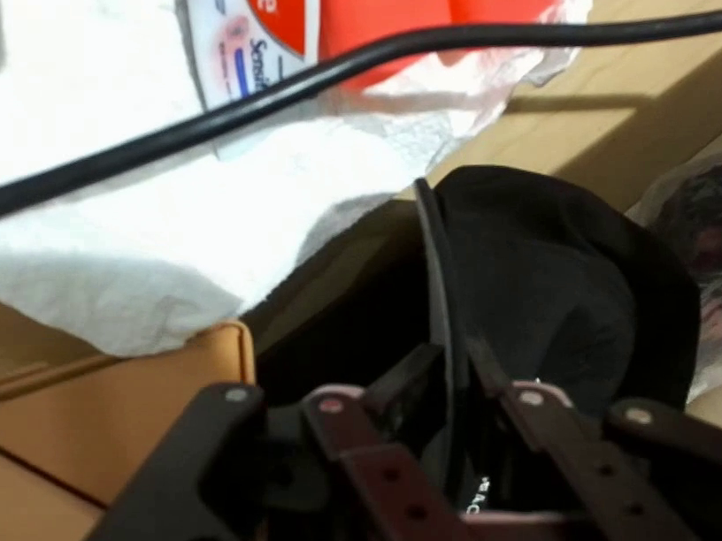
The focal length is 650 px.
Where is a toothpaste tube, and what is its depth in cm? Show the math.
Pixel: (256, 27)
Endpoints: (192, 50), (318, 50)
Size in pixels = 318 - 192 = 126 px
Physical size ~ 3.7 cm
Distance = focal length * physical size / size in pixels = 650 * 3.7 / 126 = 19.1 cm
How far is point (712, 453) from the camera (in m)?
0.110
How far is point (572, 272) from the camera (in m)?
0.216
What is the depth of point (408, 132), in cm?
22.4
